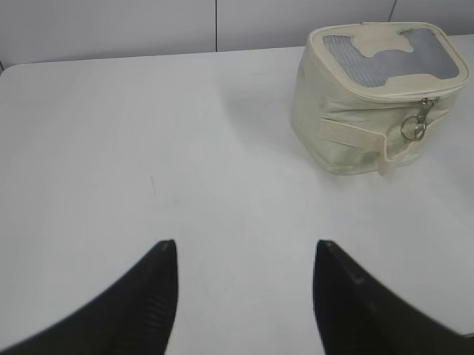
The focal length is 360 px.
[request] What's the along-axis gap between the gripper tips and the bag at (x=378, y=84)? Use cm.
[reply] 33.2 cm.
[request] Does the bag lie on the left-hand or right-hand side of the gripper?
[reply] Right.
[request] How far do you have to raise or lower the gripper, in its own frame, to point straight at the bag? Use cm.
[reply] 1.1 cm up.
